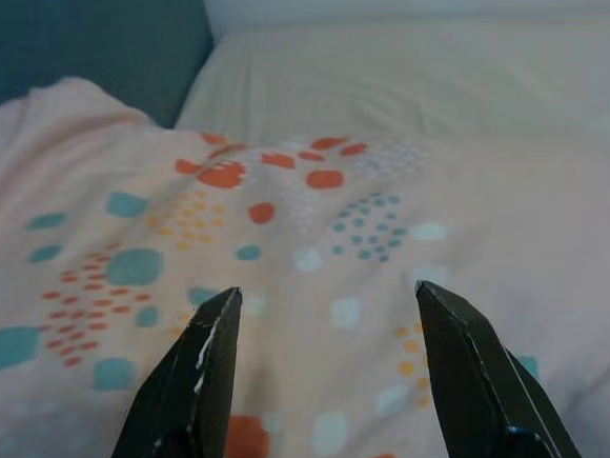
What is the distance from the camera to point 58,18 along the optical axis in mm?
372

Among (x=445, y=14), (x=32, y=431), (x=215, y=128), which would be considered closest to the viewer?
(x=32, y=431)

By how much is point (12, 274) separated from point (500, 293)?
0.895ft

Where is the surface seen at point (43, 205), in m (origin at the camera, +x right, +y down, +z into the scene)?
(-0.168, -0.015, 0.271)

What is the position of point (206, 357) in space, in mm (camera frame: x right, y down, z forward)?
(-19, 25, 82)

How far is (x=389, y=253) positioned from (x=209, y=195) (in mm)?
127

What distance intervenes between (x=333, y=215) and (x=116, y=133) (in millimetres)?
195

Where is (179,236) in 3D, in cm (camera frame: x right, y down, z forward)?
(-7.6, 0.5, 25.9)

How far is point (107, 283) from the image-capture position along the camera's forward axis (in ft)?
0.751

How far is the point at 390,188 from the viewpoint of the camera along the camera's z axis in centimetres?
29.9

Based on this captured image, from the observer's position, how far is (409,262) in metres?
0.259

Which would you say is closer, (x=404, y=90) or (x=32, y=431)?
(x=32, y=431)

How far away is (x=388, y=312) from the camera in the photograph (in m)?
0.242

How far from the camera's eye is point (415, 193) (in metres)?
0.296

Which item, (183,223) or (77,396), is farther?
(183,223)

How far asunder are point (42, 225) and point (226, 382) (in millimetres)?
220

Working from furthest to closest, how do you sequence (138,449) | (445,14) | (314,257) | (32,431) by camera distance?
(445,14)
(314,257)
(32,431)
(138,449)

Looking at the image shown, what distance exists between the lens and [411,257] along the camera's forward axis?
0.261 m

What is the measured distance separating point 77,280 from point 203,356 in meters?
0.180

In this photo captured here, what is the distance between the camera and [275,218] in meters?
0.285

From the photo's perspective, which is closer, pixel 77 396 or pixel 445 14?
pixel 77 396

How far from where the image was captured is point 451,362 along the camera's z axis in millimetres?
90

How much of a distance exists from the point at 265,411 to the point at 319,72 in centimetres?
62.7
